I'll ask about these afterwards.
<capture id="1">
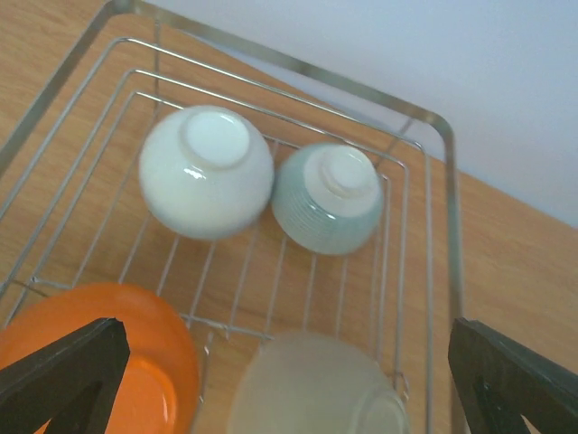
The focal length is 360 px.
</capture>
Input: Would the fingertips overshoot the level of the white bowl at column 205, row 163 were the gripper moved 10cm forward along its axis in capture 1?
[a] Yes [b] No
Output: [b] No
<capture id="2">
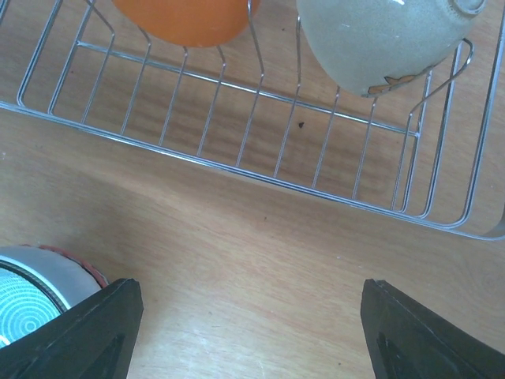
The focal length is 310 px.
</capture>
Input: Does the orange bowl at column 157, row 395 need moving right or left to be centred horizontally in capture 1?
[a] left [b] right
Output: [b] right
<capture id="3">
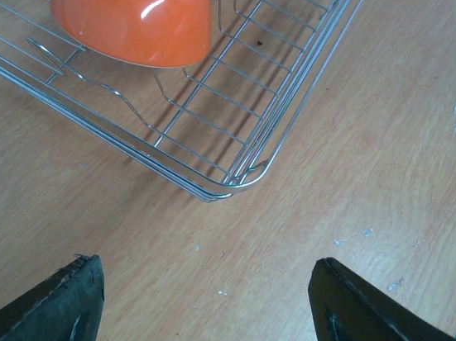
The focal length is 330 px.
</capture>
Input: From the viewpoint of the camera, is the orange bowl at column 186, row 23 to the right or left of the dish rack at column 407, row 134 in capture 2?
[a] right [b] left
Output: [b] left
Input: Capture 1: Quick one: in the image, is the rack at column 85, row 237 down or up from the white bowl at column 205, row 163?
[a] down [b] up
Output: [a] down
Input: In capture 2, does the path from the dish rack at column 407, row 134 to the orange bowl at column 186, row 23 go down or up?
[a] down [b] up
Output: [b] up
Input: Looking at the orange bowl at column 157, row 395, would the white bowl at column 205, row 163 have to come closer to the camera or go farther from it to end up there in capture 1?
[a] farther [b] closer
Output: [b] closer
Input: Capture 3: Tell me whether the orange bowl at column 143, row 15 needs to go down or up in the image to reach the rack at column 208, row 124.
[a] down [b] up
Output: [a] down
